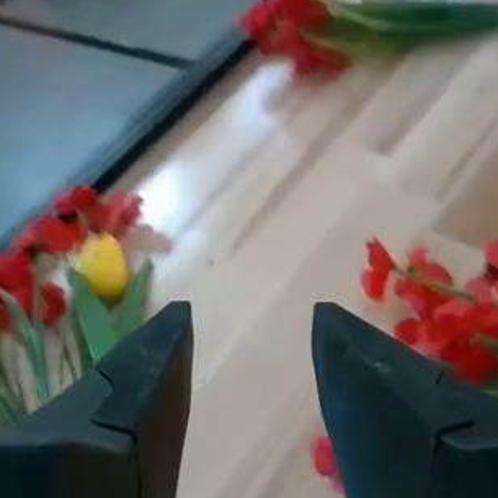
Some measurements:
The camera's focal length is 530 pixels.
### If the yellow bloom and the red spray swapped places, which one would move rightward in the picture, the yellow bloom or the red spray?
The yellow bloom.

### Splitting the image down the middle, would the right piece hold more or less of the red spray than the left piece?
More.

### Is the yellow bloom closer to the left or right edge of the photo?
Left.

